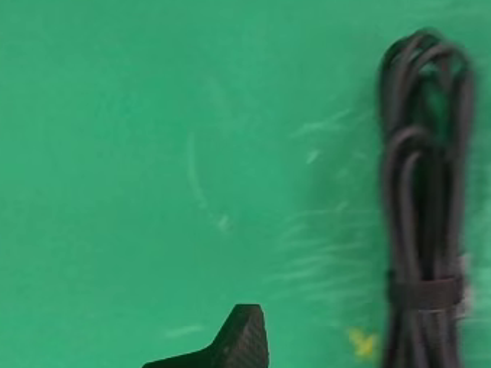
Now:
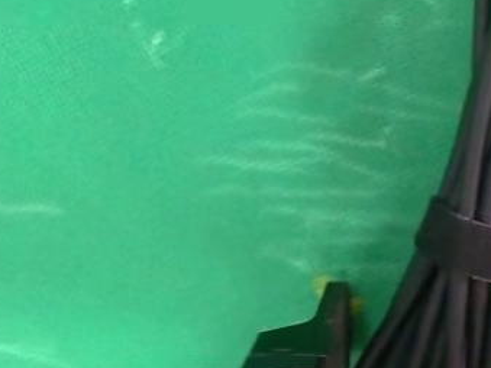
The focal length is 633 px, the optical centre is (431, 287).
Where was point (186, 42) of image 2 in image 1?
[238, 218]
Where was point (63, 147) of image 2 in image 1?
[190, 291]
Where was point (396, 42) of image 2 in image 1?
[349, 185]
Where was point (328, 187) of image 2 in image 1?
[337, 276]
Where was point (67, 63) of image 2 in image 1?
[181, 246]
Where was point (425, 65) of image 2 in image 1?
[369, 193]
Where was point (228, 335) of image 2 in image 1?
out of view
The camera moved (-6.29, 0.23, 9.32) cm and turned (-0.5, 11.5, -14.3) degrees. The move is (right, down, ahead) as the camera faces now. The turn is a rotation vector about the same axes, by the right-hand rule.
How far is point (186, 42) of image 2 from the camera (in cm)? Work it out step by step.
In image 1: (238, 218)
Lens distortion: small
Corrected for the turn = (238, 218) rotated by (0.5, -11.5, 14.3) degrees = (116, 140)
Shift in y = 140 - 42 = 98 px
Pixels from centre = 140 - 287 = -147 px
Depth = (focal length · move down - pixels from centre · move ahead) / shift = (633 · 0.23 - (-147) · 9.32) / 98 = (145.59 - (-1370.04)) / 98 = 1515.63 / 98 = 15.5 cm
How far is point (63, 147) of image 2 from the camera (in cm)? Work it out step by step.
In image 1: (190, 291)
Lens distortion: small
Corrected for the turn = (190, 291) rotated by (0.5, -11.5, 14.3) degrees = (40, 203)
Shift in y = 203 - 147 = 56 px
Pixels from centre = 203 - 287 = -84 px
Depth = (focal length · move down - pixels from centre · move ahead) / shift = (633 · 0.23 - (-84) · 9.32) / 56 = (145.59 - (-782.88)) / 56 = 928.47 / 56 = 16.6 cm
